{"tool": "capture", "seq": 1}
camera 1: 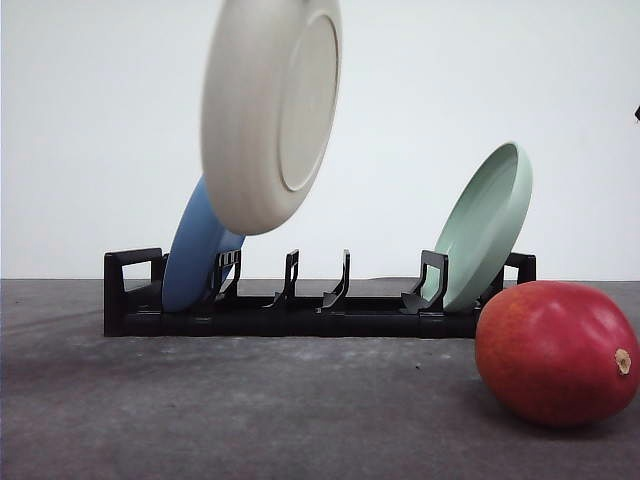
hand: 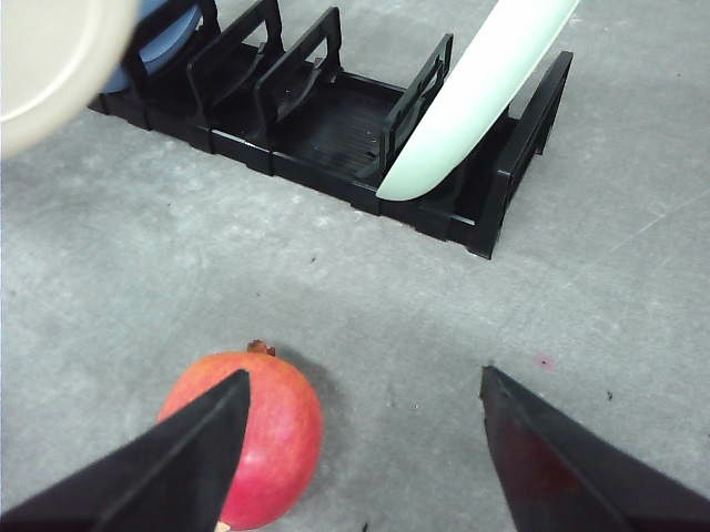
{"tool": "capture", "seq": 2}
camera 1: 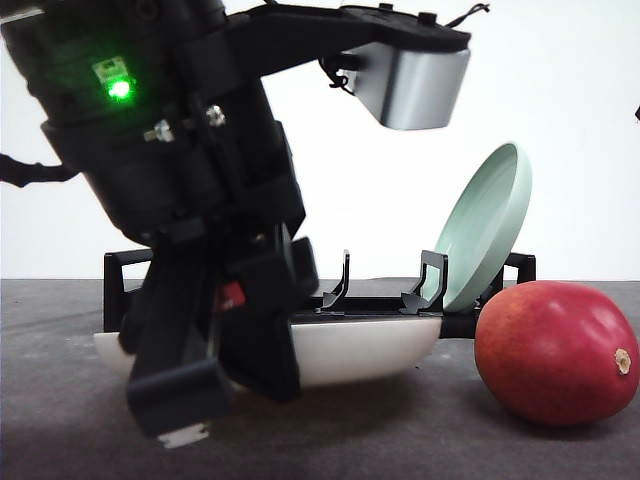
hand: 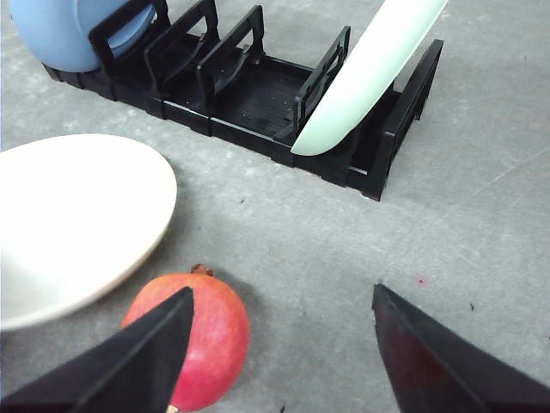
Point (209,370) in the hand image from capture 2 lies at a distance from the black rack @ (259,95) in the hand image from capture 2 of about 0.28 m.
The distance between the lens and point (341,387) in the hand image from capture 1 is 0.29 m.
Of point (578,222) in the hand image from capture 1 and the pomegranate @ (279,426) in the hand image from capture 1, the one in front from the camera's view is the pomegranate @ (279,426) in the hand image from capture 1.
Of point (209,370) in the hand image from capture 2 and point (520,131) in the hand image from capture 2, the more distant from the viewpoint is point (520,131) in the hand image from capture 2.
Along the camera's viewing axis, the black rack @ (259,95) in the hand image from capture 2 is 0.40 m out.
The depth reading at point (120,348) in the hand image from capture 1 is 0.31 m.
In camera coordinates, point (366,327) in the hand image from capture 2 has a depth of 0.27 m.
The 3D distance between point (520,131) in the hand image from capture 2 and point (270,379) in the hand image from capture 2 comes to 0.31 m.
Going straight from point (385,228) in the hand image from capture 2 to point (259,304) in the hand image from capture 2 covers 0.12 m.
